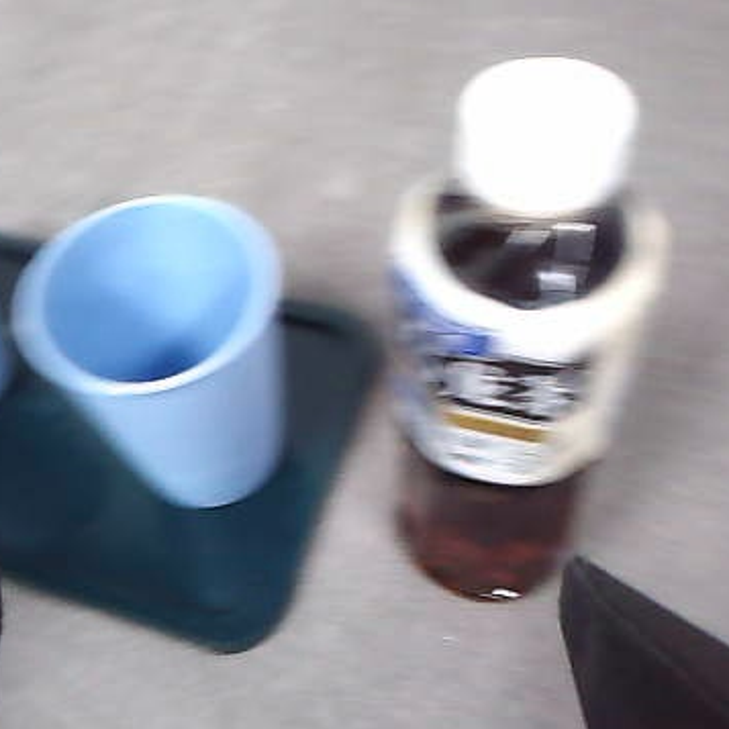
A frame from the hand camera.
Turn this photo upside down. Is the blue cup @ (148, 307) then to the right or left of the gripper? right
If the aim is to nudge the bottle @ (529, 256) so it ends up nearer the blue cup, should the gripper contact the bottle @ (529, 256) on its right or left side from the camera's perspective? right
Suppose we store range-from-camera for the blue cup and the bottle @ (529, 256). Which gets the minimum of the two ranges, the blue cup or the bottle @ (529, 256)? the bottle
